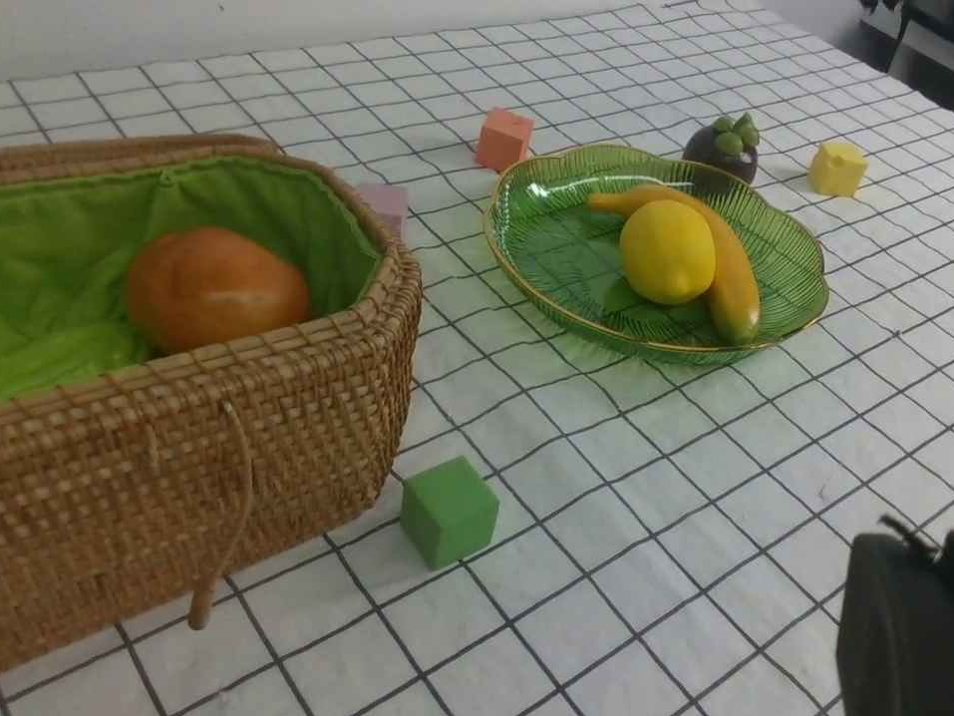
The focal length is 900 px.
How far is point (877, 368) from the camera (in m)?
0.66
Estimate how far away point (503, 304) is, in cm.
63.1
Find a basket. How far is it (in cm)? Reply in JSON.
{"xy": [126, 482], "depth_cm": 34.9}
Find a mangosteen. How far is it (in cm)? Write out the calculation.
Location: (720, 148)
Endpoints: (699, 130), (757, 151)
Apparent size = sqrt((757 - 699)^2 + (151 - 130)^2) = 62 px
Physical size ≈ 5.1 cm
Distance from the camera = focal length * physical size / apparent size = 900 * 5.1 / 62 = 74.0 cm
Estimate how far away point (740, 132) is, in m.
0.74
